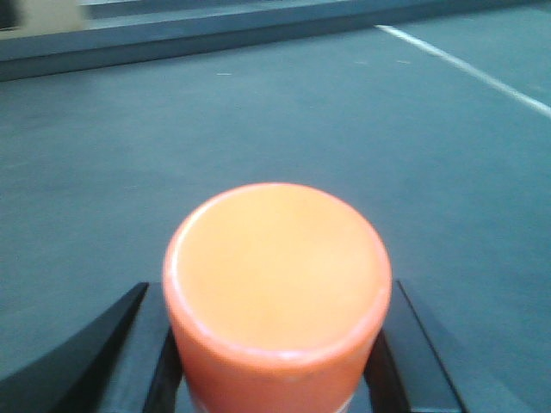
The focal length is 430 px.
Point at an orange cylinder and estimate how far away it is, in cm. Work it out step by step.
Pixel: (277, 285)
Endpoints: (165, 297), (390, 297)
Apparent span = 390 - 165 = 225 px
Real span: about 4.5 cm
Depth = focal length * real span / apparent span = 430 * 4.5 / 225 = 8.6 cm
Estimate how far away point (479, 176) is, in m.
0.616
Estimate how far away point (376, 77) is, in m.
0.854
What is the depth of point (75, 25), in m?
0.775
